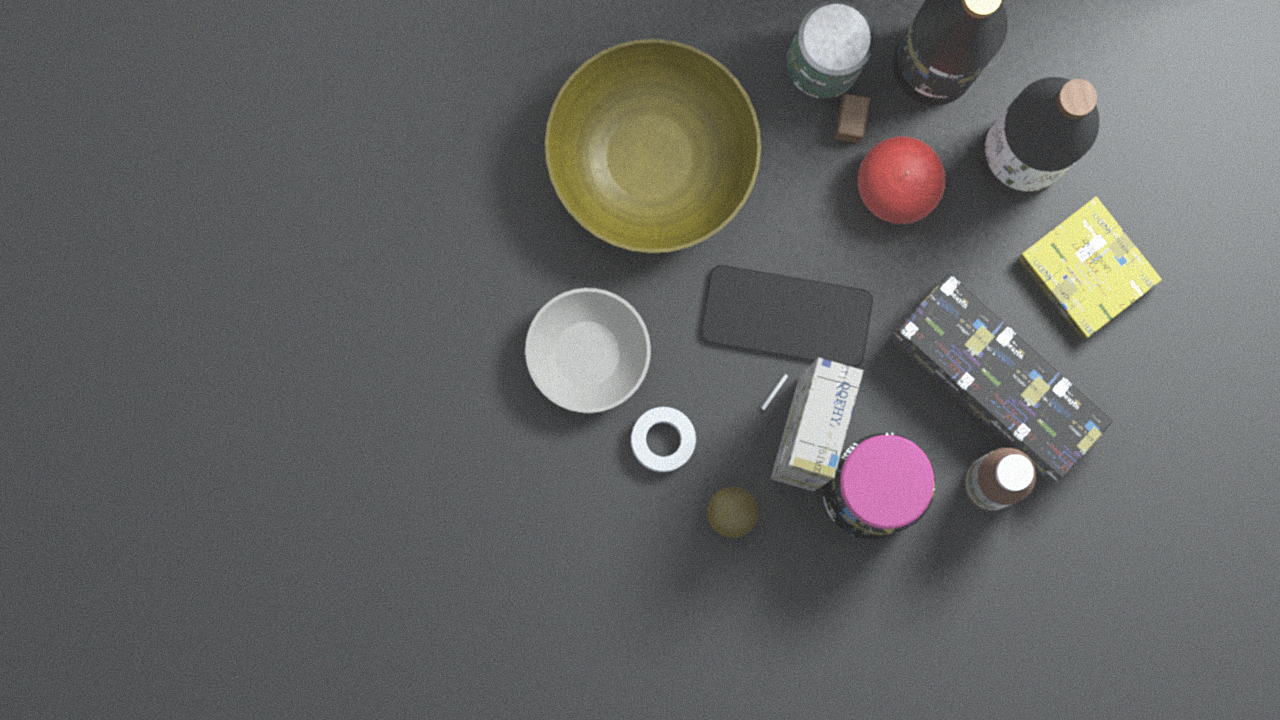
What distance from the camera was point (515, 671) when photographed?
3083mm

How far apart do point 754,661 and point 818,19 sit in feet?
1.86

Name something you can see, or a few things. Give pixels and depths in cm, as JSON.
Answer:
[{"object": "box", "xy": [1089, 268], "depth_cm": 311.5}, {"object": "bottle", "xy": [1040, 136], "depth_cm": 293.6}]

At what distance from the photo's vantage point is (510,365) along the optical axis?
3111mm

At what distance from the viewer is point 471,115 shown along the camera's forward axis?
313.2 cm

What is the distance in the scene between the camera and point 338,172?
10.238 feet

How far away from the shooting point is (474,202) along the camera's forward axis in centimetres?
312.4

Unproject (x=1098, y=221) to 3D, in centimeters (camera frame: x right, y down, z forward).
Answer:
(40.9, -12.3, 312.0)

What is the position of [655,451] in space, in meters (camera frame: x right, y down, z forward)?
(0.014, 0.081, 3.109)

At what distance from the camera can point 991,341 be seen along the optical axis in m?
3.06

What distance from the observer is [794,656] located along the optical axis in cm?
309.7

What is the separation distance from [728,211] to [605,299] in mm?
134

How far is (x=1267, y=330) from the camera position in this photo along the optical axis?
3147mm

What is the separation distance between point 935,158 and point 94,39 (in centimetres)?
75.6

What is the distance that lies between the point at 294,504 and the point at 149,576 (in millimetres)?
141
